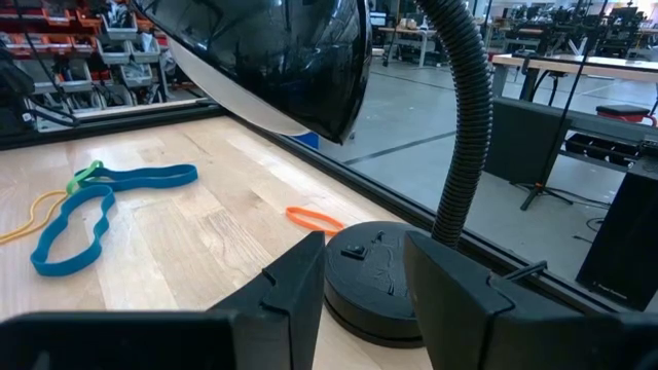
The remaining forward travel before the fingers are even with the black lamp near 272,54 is 0.07 m.
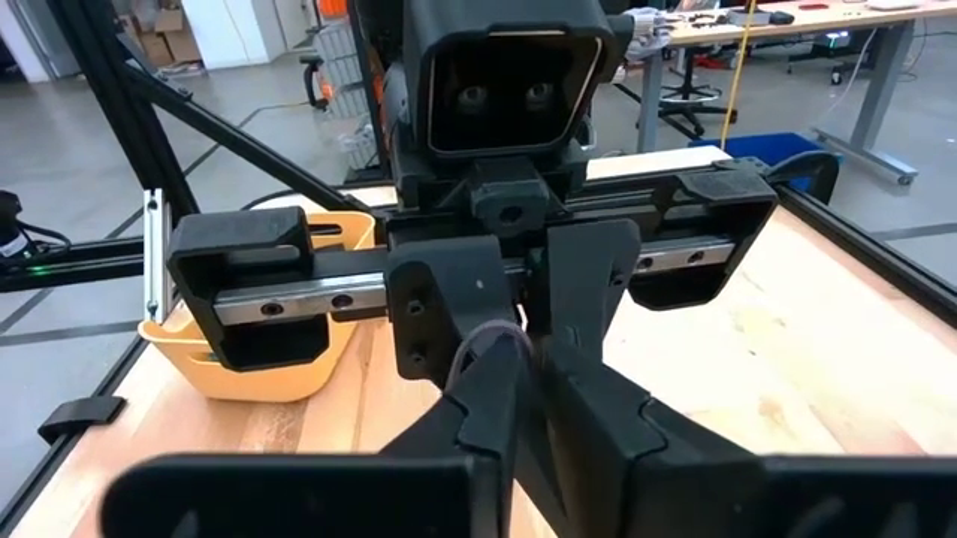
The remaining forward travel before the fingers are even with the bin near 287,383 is 0.22 m.
